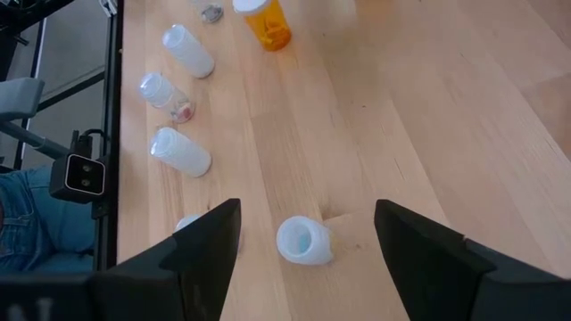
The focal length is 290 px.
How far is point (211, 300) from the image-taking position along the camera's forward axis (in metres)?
0.07

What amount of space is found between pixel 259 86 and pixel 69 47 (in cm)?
257.1

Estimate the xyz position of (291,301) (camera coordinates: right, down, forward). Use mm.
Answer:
(6, 119, 243)

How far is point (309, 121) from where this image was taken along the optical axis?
29.5 centimetres

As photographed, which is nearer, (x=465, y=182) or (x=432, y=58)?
(x=465, y=182)

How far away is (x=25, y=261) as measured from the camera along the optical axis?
48.9cm

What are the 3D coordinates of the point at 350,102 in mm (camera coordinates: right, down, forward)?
(65, -57, 286)

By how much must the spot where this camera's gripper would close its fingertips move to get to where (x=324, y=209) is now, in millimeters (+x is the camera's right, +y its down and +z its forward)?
(25, 26, 150)

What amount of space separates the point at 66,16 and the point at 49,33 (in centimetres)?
19.9

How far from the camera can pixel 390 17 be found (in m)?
0.30

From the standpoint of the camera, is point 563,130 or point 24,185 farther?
point 24,185

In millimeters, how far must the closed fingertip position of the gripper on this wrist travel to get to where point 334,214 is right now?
153

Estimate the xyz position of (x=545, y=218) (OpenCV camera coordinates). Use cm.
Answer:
(18.6, 4.1, 20.4)

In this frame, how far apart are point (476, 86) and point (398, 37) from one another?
9.0 cm

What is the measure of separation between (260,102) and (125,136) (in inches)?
7.81

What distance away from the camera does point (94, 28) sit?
7.065ft

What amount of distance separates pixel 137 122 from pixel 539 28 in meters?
0.44

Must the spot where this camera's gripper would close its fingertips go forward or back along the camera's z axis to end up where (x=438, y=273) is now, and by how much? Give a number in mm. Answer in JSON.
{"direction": "back", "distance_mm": 38}

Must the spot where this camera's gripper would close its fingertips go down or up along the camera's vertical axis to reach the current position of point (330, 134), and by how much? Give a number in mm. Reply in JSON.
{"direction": "up", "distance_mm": 44}

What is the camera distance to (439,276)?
0.07 m

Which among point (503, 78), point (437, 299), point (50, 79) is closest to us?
point (437, 299)

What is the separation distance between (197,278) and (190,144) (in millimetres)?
242

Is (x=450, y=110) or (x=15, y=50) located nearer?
(x=450, y=110)

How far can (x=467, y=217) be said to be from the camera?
0.723 feet

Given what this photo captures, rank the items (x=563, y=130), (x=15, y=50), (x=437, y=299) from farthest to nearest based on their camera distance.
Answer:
(x=15, y=50)
(x=563, y=130)
(x=437, y=299)

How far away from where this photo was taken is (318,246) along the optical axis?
7.73 inches

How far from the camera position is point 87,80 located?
1.95 meters
